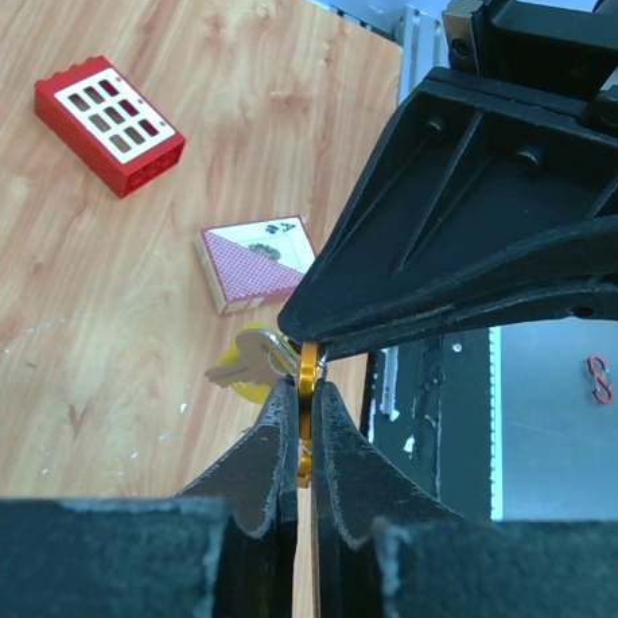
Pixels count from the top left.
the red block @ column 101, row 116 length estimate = 103 millimetres
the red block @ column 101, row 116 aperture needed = 67 millimetres
